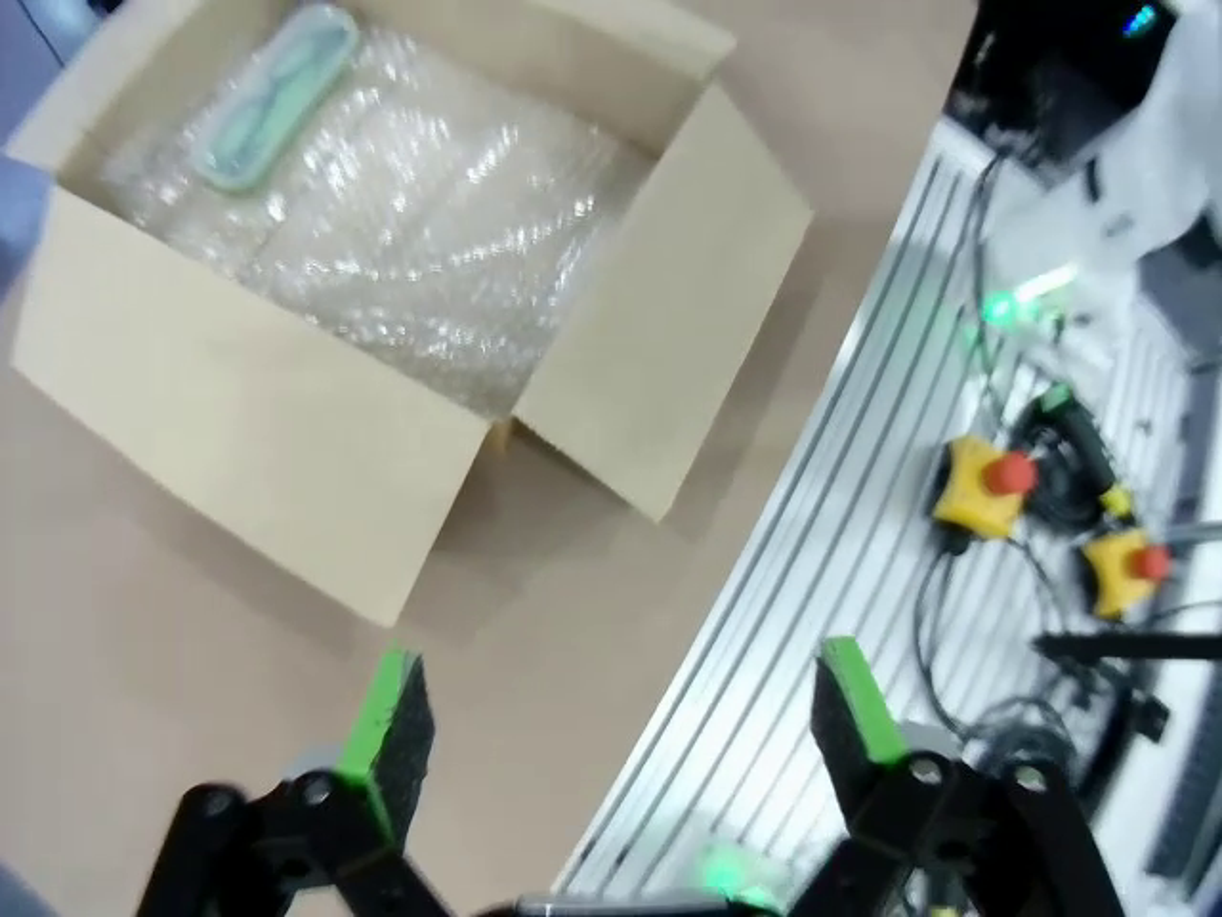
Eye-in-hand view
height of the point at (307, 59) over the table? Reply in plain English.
Its height is 0.040 meters.
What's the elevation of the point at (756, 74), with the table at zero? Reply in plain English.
Its height is 0.000 meters.
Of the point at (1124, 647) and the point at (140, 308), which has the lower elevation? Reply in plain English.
The point at (1124, 647) is lower.
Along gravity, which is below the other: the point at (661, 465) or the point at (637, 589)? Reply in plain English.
It's the point at (637, 589).
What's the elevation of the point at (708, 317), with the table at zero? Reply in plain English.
It's 0.062 meters up.
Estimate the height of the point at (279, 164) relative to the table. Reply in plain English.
Its height is 0.015 meters.
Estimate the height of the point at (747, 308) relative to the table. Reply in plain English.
Its height is 0.049 meters.
